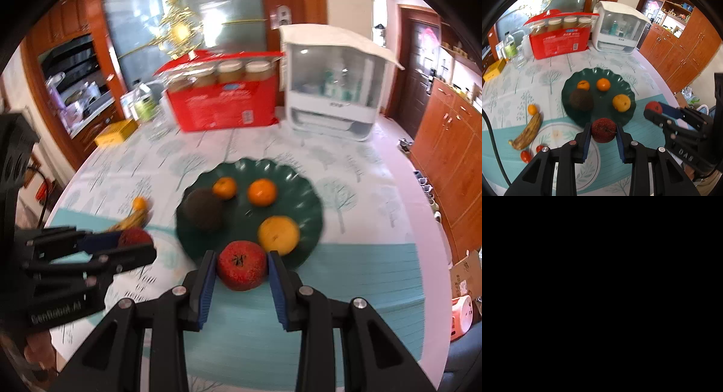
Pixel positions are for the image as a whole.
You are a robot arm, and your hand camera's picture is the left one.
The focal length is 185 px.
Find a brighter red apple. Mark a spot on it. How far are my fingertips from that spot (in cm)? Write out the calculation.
Where the fingertips would meet: pixel (243, 257), depth ≈ 12.9 cm
Brighter red apple: pixel (242, 265), depth ≈ 10.7 cm
Forward = object depth − fingertip depth = 10.7 − 12.9 = -2.2 cm
Right of the fingertips ≈ -0.1 cm
Down from the fingertips ≈ -0.1 cm
Straight-line distance = √(forward² + right² + down²) = √((-2.2)² + (-0.1)² + (-0.1)²) = 2.2 cm
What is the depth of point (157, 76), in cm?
35.4
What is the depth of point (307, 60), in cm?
30.5
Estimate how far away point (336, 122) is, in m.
0.405
